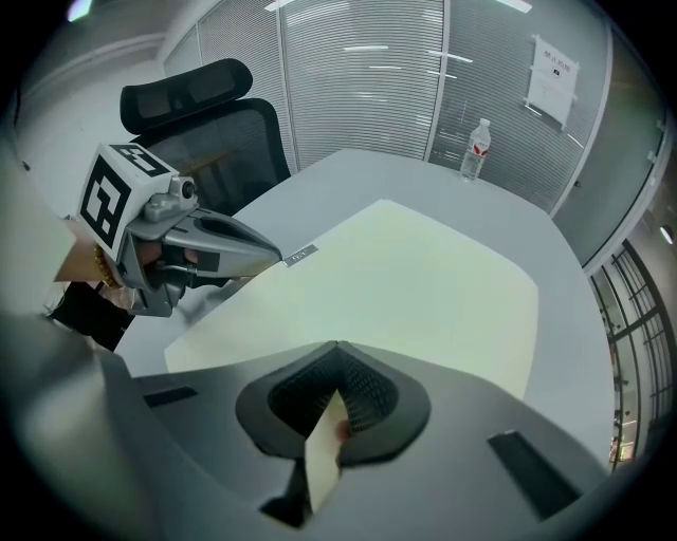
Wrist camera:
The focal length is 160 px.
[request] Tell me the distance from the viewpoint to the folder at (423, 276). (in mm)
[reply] approx. 143 millimetres
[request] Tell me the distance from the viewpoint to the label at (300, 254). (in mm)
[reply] approx. 160 millimetres
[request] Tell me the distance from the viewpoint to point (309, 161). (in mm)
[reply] approx. 1221 millimetres
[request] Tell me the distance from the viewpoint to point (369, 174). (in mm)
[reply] approx. 421 millimetres
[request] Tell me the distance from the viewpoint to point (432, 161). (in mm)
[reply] approx. 855 millimetres
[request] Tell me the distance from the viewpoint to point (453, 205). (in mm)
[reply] approx. 322 millimetres
